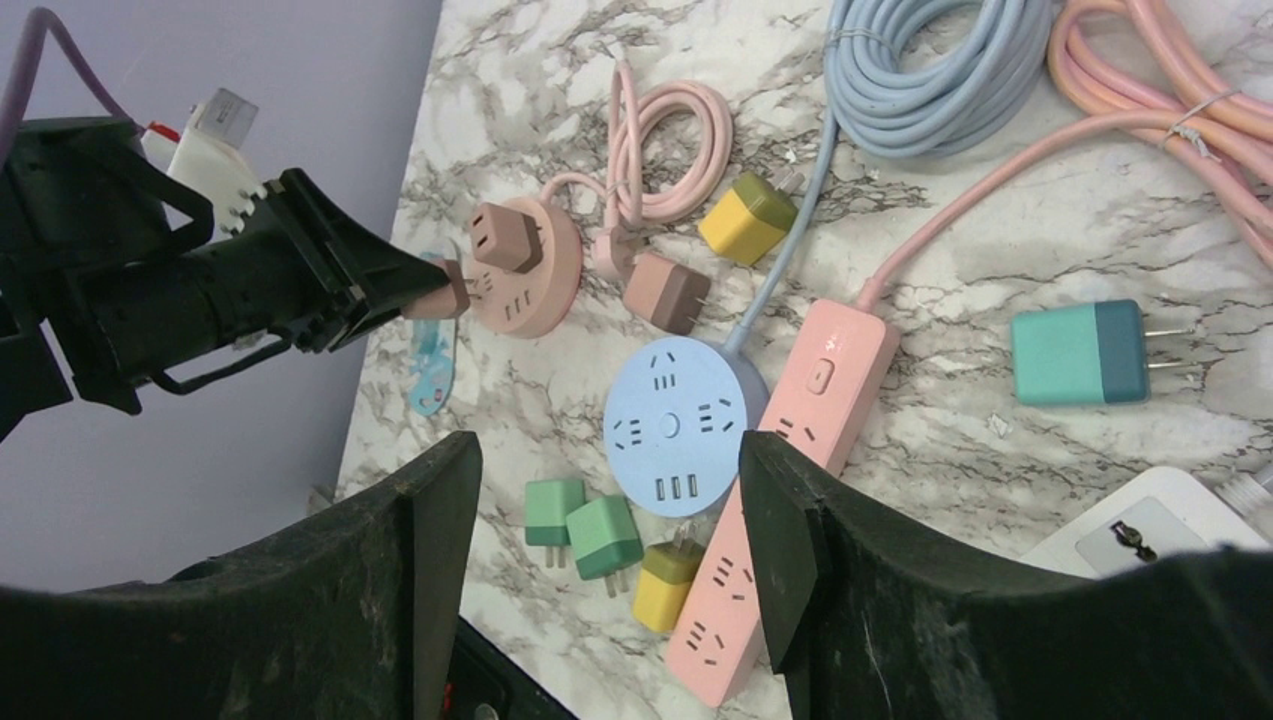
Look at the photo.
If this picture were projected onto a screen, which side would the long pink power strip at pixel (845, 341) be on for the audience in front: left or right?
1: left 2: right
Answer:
2
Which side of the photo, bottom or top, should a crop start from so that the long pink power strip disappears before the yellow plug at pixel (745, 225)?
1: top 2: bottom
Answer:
2
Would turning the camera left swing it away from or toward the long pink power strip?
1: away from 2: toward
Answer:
1
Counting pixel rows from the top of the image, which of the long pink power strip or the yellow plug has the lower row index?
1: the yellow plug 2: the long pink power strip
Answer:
1
